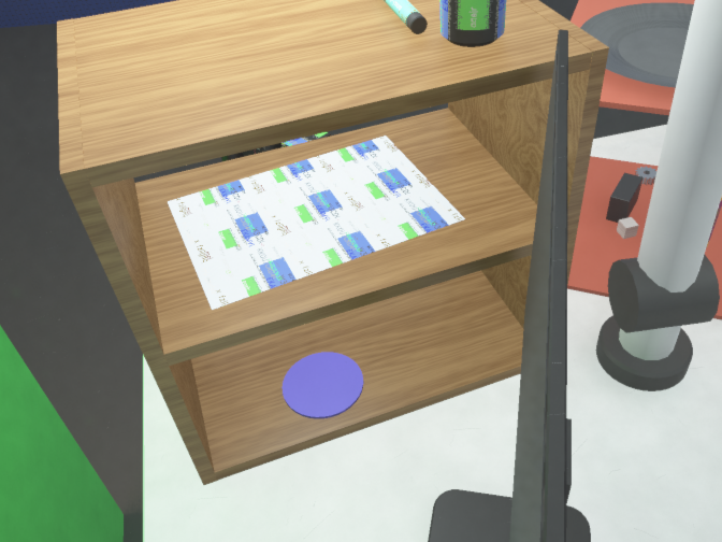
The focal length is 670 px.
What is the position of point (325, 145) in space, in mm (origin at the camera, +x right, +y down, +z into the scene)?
(-48, -168, 904)

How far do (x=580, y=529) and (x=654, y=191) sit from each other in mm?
371

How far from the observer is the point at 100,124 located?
55.8 cm

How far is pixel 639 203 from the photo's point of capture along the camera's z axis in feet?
3.640

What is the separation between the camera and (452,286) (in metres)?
0.987

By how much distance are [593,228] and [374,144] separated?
412 mm

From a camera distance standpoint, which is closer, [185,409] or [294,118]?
[294,118]

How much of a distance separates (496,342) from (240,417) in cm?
34.9

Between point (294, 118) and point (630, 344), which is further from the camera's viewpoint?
point (630, 344)

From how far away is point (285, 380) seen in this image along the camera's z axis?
87.9cm

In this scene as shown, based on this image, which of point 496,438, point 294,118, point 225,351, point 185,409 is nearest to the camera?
point 294,118

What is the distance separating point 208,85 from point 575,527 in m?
0.579

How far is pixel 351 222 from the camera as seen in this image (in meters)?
0.778

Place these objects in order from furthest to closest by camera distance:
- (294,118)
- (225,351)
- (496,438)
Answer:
(225,351) → (496,438) → (294,118)

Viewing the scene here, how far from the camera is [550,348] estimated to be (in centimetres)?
29.9

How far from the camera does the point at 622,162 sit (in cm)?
120.0

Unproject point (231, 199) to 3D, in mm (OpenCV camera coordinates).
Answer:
(-157, -87, 829)

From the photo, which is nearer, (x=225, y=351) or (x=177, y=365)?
(x=177, y=365)

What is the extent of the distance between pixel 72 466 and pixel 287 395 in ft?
2.695

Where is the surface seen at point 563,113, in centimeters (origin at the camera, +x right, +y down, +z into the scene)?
(13.6, -10.6, 44.6)

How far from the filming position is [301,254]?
743 mm

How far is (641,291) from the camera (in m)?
0.753

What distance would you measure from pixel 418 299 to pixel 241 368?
0.267 metres
